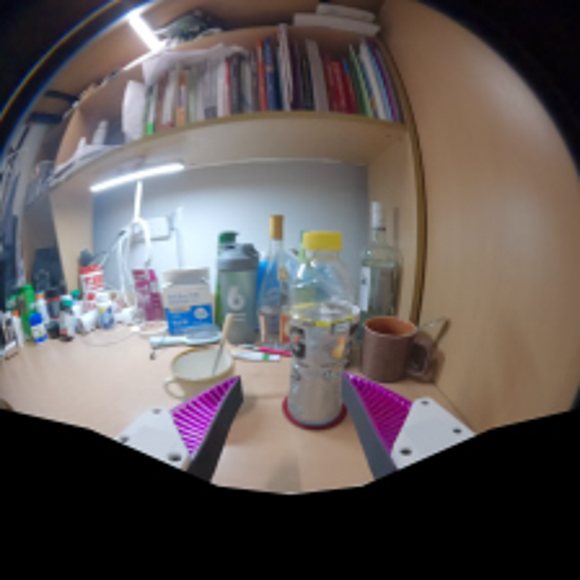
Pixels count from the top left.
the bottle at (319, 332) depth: 21 centimeters
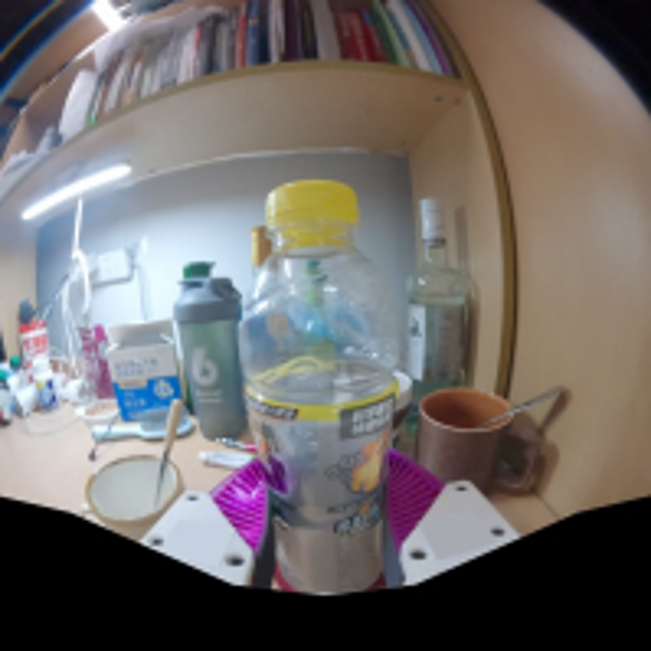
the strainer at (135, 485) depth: 18 centimeters
